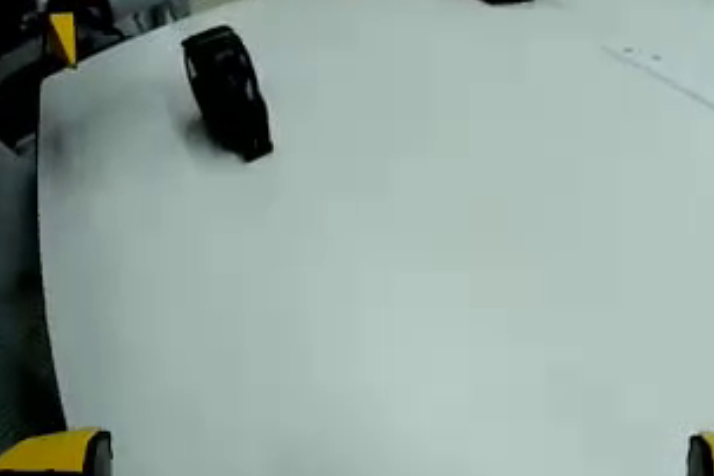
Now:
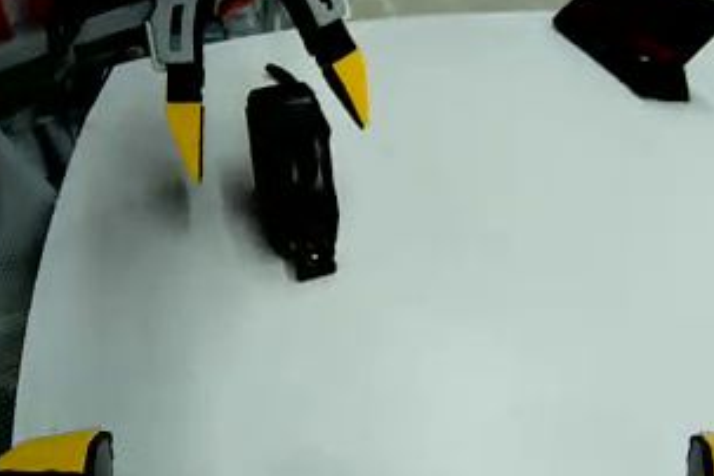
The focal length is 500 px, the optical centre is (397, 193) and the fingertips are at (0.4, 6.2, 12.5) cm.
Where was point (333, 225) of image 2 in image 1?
[265, 120]
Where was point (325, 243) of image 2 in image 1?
[262, 133]
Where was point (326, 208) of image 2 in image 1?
[258, 111]
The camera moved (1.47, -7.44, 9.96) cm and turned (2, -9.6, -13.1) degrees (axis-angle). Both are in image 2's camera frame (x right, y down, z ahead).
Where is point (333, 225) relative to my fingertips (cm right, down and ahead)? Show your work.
In image 1: (265, 120)
Lens distortion: small
With the camera's turn undone = (265, 120) rotated by (-2, 9.6, 13.1) degrees = (369, 122)
Parallax in y = 122 - 225 = -103 px
Pixels from centre = 122 - 193 = -71 px
Depth = (focal length * move down - pixels from centre * move ahead) / parallax = (500 * (-7.44) - (-71) * 9.96) / (-103) = (-3720 - (-707.16)) / (-103) = -3012.84 / (-103) = 29.3 cm
Right of the camera = (x - centre x) * depth / focal length = (333 - 397) * 29.3 / 500 = -3.8 cm
Down from the camera = (y - centre y) * depth / focal length = (225 - 193) * 29.3 / 500 = 1.9 cm
From the fingertips = (right, down, depth) - fingertips = (-3.8, 1.9, 29.3) - (0.4, 6.2, 12.5) = (-4.2, -4.3, 16.8) cm
Between the fingers? no
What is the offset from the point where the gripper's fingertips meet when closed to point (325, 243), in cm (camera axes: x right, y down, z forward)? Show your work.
In image 1: (262, 133)
Lens distortion: small
With the camera's turn undone = (262, 133) rotated by (-2, 9.6, 13.1) degrees = (363, 133)
Parallax in y = 133 - 243 = -110 px
Pixels from centre = 133 - 193 = -60 px
Depth = (focal length * move down - pixels from centre * move ahead) / parallax = (500 * (-7.44) - (-60) * 9.96) / (-110) = (-3720 - (-597.6)) / (-110) = -3122.4 / (-110) = 28.4 cm
Right of the camera = (x - centre x) * depth / focal length = (325 - 397) * 28.4 / 500 = -4.1 cm
Down from the camera = (y - centre y) * depth / focal length = (243 - 193) * 28.4 / 500 = 2.8 cm
From the fingertips = (right, down, depth) - fingertips = (-4.1, 2.8, 28.4) - (0.4, 6.2, 12.5) = (-4.5, -3.4, 15.9) cm
Between the fingers? no
